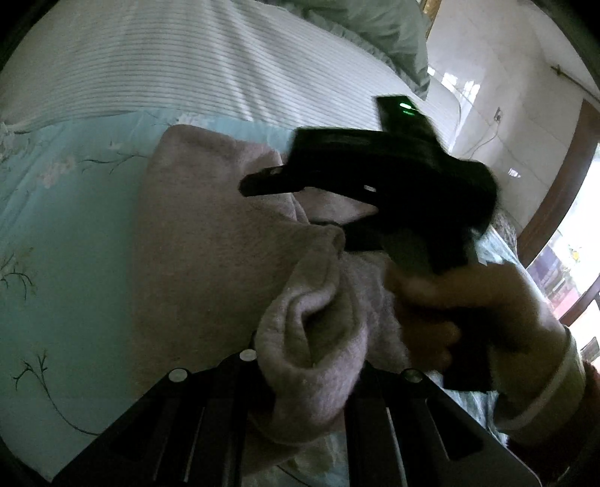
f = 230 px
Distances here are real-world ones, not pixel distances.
pixel 207,105 distance from pixel 453,110: 82 cm
pixel 206,168 distance from viewpoint: 23 cm
pixel 190,313 / pixel 180,375 distance: 8 cm
camera range to pixel 274,75: 36 cm
depth of pixel 190,313: 14 cm
pixel 274,75 ↔ pixel 206,168 distance: 30 cm
